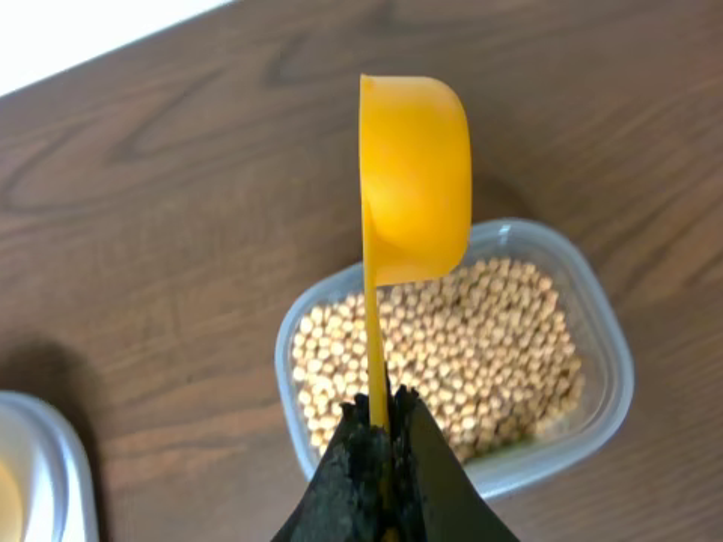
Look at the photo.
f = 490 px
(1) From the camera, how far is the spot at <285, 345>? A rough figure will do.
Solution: 10 inches
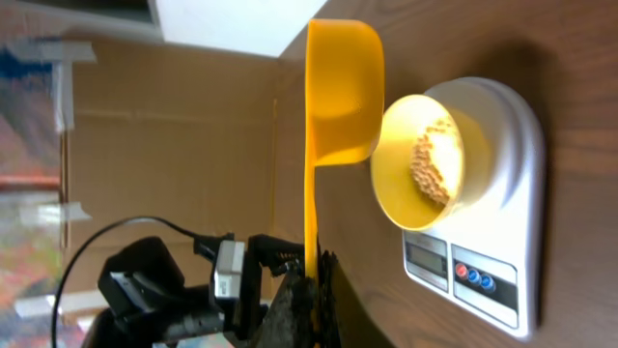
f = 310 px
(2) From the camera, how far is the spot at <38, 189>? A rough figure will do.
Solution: 34 inches
